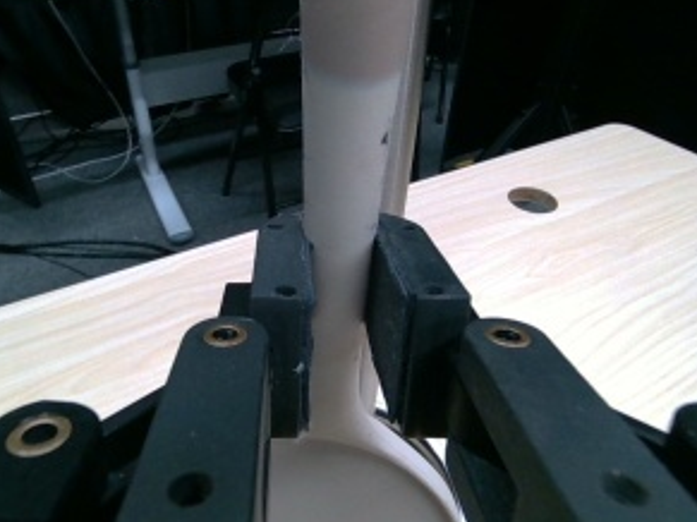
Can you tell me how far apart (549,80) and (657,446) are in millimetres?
1545

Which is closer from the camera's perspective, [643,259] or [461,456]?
[461,456]

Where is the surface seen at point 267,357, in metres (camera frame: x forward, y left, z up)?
(0.070, 0.011, -0.013)

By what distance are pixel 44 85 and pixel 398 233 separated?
6.522ft

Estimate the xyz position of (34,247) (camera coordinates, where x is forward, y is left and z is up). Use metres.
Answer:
(1.353, 0.863, 0.036)

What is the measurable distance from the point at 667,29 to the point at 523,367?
4.634 ft

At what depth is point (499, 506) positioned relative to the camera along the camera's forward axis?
0.230 feet

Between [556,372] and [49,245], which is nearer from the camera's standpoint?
[556,372]

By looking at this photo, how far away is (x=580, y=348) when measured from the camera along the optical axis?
40.3 centimetres

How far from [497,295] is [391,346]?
37.2cm

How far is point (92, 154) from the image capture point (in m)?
1.732

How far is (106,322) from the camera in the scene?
39.4 centimetres

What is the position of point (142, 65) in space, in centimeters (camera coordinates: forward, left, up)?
(144.4, 59.3, 56.3)

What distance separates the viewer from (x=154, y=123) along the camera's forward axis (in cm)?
175.6

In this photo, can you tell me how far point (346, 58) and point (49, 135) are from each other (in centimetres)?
206.3

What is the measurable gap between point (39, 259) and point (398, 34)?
4.919ft

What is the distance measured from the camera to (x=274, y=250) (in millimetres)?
93

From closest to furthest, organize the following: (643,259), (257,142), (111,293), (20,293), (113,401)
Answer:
(113,401), (111,293), (643,259), (20,293), (257,142)

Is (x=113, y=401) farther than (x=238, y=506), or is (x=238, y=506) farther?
(x=113, y=401)

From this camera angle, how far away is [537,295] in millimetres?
444

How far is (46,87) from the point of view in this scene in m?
1.690

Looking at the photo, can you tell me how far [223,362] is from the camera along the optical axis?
68 millimetres

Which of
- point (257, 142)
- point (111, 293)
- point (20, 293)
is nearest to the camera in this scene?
point (111, 293)
